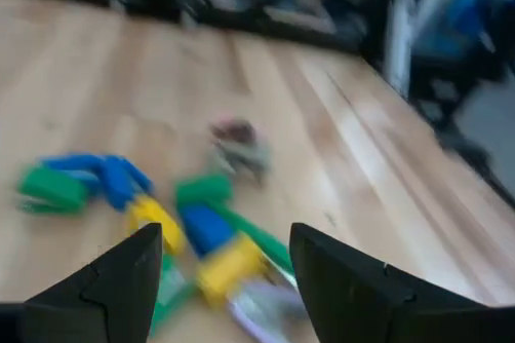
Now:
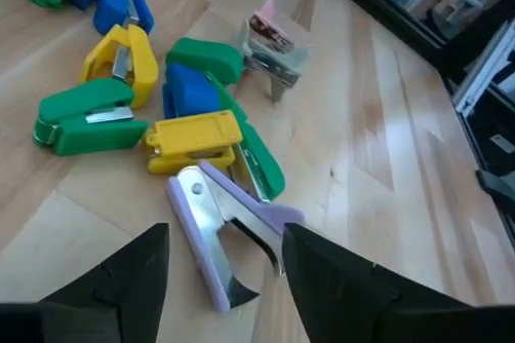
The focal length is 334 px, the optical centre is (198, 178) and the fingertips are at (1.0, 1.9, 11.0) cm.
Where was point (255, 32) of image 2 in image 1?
[221, 138]
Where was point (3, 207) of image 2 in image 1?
out of view
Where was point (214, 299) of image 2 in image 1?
out of view
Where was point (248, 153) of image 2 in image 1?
[269, 253]
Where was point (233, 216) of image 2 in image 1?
[284, 312]
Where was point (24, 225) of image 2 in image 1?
out of view
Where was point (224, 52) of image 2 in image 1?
[214, 181]
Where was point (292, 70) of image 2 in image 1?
[265, 160]
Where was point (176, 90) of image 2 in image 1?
[197, 234]
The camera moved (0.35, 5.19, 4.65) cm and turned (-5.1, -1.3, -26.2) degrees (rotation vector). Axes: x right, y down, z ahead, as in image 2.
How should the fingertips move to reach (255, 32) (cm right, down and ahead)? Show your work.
In image 1: (221, 138)
Lens distortion: small
Without the rotation = (221, 138) rotated by (5.1, 1.3, 26.2) degrees = (251, 125)
Disparity in y = 125 - 32 = 93 px
Pixels from centre = 125 - 178 = -53 px
Depth = (focal length * move down - pixels from centre * move ahead) / disparity = (334 * 5.19 - (-53) * 4.65) / 93 = (1733.46 - (-246.45)) / 93 = 1979.91 / 93 = 21.3 cm
Right of the camera = (x - centre x) * depth / focal length = (255 - 198) * 21.3 / 334 = 3.6 cm
Down from the camera = (y - centre y) * depth / focal length = (32 - 178) * 21.3 / 334 = -9.3 cm
Offset = (right, down, depth) - fingertips = (3.6, -9.3, 21.3) - (1.0, 1.9, 11.0) = (2.6, -11.2, 10.3) cm
Between the fingers? no
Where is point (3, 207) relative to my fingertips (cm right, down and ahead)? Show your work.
In image 1: out of view, so can't triangulate
Depth ≈ 10.1 cm
Right of the camera = (x - centre x) * depth / focal length = (3 - 198) * 10.1 / 334 = -5.9 cm
Down from the camera = (y - centre y) * depth / focal length = (207 - 178) * 10.1 / 334 = 0.9 cm
Offset = (right, down, depth) - fingertips = (-5.9, 0.9, 10.1) - (1.0, 1.9, 11.0) = (-6.9, -1.0, -0.9) cm
Between the fingers? no
